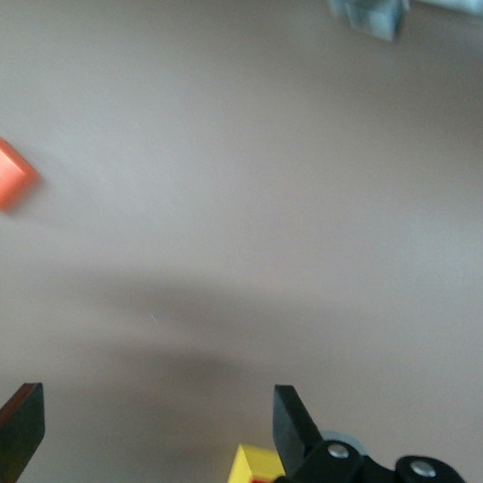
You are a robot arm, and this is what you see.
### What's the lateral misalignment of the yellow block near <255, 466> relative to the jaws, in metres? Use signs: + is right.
+0.077

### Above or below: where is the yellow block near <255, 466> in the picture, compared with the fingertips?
below

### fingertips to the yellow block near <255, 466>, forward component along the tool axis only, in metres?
0.191

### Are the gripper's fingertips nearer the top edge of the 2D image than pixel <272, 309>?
no

